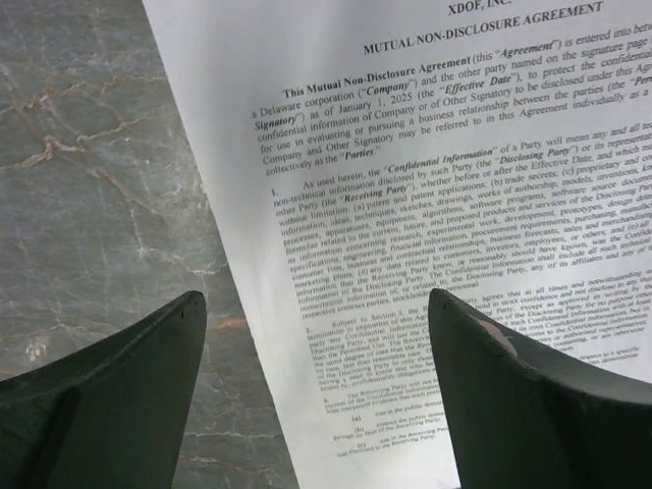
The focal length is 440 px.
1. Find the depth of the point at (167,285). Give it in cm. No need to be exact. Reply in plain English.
From where the picture was taken, the point at (167,285) is about 20 centimeters away.
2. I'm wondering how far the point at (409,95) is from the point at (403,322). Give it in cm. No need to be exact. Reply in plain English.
The vector from the point at (403,322) to the point at (409,95) has a length of 10 centimeters.
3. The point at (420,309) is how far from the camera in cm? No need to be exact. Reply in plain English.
In this image, the depth of the point at (420,309) is roughly 21 centimeters.
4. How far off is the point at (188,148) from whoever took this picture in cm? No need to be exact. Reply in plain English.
The point at (188,148) has a depth from the camera of 16 centimeters.
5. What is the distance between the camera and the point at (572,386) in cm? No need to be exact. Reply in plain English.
In camera coordinates, the point at (572,386) has a depth of 7 centimeters.
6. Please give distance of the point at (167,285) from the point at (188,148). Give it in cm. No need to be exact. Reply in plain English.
As the crow flies, the point at (167,285) to the point at (188,148) is 7 centimeters.
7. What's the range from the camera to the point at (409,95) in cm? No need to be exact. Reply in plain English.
The photo places the point at (409,95) at a depth of 16 centimeters.
